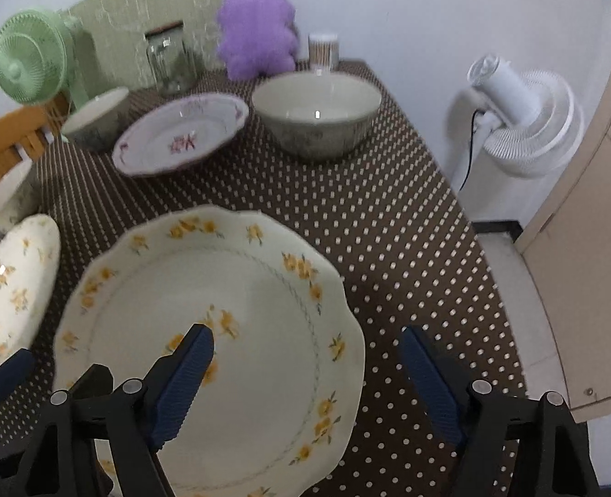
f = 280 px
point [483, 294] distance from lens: 191 millimeters
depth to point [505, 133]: 458 millimeters
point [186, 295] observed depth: 189 millimeters
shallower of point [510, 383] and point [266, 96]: point [510, 383]
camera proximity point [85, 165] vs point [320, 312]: point [320, 312]
